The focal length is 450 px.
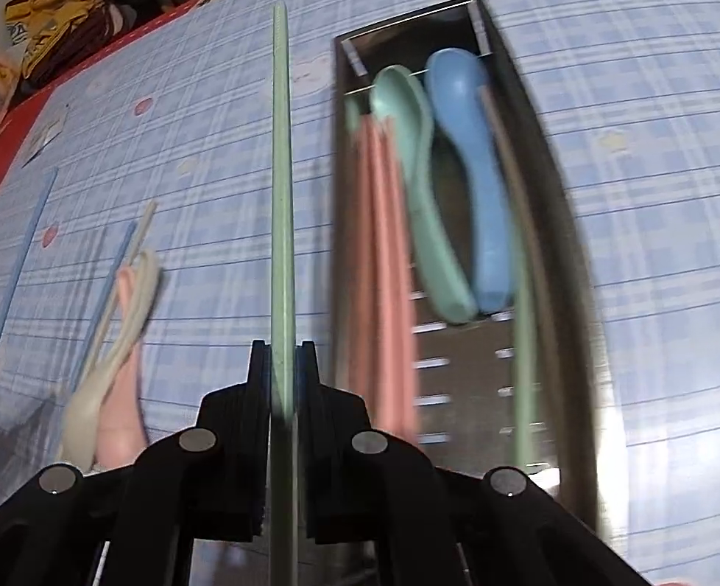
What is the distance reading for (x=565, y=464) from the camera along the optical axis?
147 millimetres

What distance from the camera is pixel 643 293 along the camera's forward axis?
16.4 cm

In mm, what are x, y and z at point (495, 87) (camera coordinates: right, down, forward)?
(77, -107, 219)

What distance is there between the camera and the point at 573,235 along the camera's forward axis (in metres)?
0.146

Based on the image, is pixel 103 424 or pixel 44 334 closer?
pixel 103 424

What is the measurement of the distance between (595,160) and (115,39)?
919 mm

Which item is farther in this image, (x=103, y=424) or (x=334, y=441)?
(x=103, y=424)

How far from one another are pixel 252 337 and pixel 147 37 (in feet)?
1.619

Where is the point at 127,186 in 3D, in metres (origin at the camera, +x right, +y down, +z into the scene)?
(-0.192, -0.087, 0.333)

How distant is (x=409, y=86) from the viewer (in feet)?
0.725

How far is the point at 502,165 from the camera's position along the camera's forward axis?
7.79 inches

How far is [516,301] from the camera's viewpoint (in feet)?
0.589

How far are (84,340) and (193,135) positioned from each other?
0.591 ft

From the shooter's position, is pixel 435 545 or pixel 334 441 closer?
pixel 435 545

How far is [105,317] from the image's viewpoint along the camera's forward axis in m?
0.274

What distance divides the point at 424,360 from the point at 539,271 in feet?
0.197

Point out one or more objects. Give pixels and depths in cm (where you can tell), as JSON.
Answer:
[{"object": "cream spoon", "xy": [87, 413], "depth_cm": 21.9}, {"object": "metal tray", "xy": [556, 204], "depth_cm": 15.5}, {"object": "blue spoon", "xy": [475, 182], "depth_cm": 19.2}, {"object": "tablecloth", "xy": [688, 189]}, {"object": "green spoon", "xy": [420, 189], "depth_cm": 20.1}]

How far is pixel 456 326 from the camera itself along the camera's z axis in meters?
0.191
